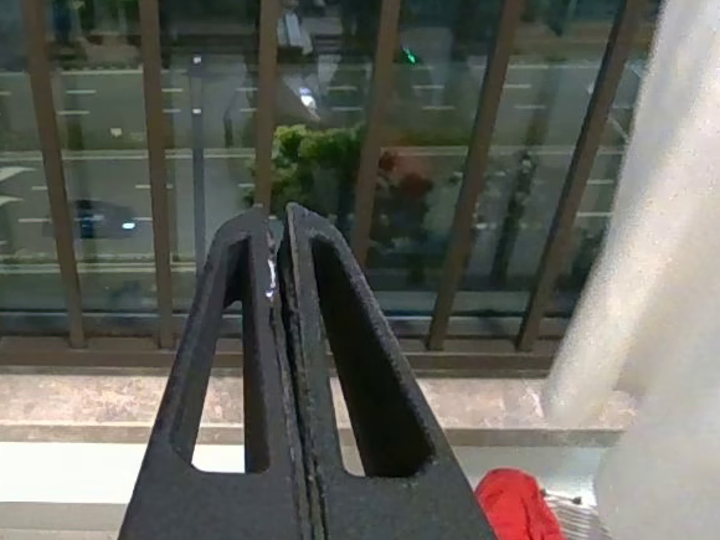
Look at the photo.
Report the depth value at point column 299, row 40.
approximately 94.2 centimeters

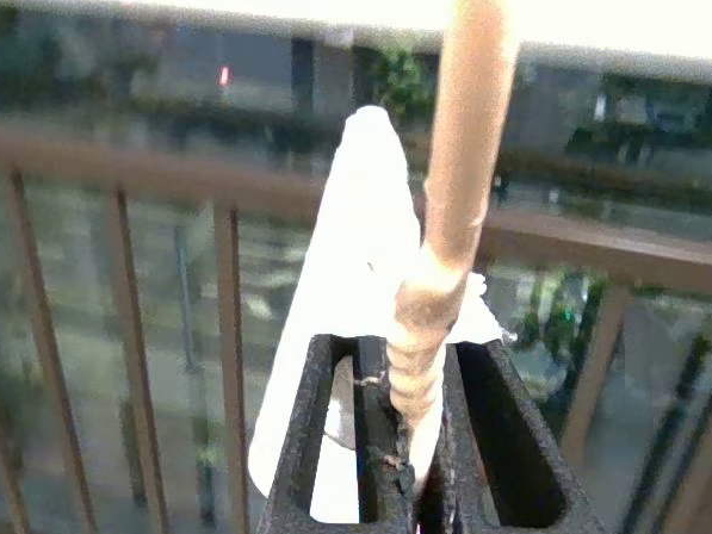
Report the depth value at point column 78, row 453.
approximately 110.8 centimeters

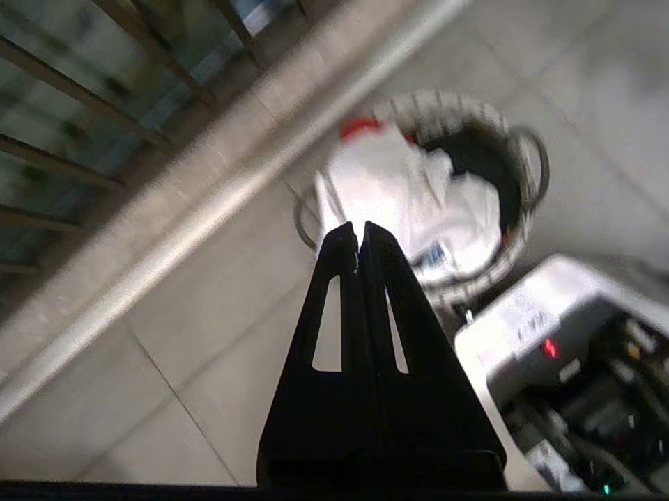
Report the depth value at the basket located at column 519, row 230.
approximately 75.6 centimeters

